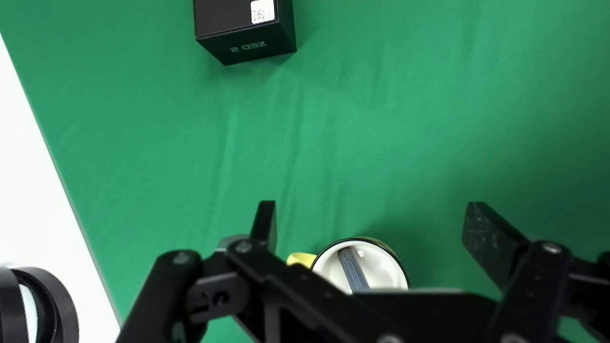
| proximity winner the surface at [254, 225] vs the surface at [418, 19] | the surface at [254, 225] |
| proximity winner the surface at [60, 84] vs the surface at [241, 35] | the surface at [241, 35] |
| proximity winner the surface at [259, 29] vs the surface at [159, 49] | the surface at [259, 29] |
| the surface at [316, 139] z-depth | 43.2 cm |
| range the surface at [254, 225] to the surface at [259, 29] | 31.0 cm |
| dist the surface at [159, 49] to the surface at [60, 84] | 18.0 cm |
